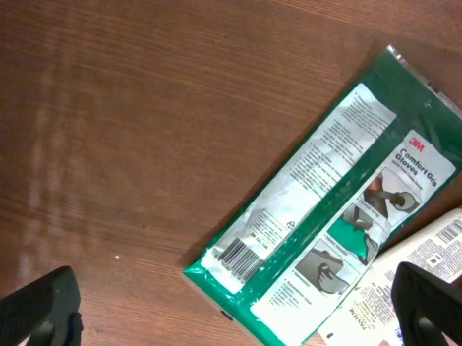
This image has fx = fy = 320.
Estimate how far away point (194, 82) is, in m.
0.321
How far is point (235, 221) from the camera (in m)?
0.325
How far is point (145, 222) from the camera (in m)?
0.325
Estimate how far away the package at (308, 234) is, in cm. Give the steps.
Real size ≈ 31.3 cm
Edges: (230, 319), (440, 92)
Size in the image = √((440 - 230)² + (319 - 92)²) = 309 px
Depth = focal length · real size / size in the image = 320 · 31.3 / 309 = 32.4 cm
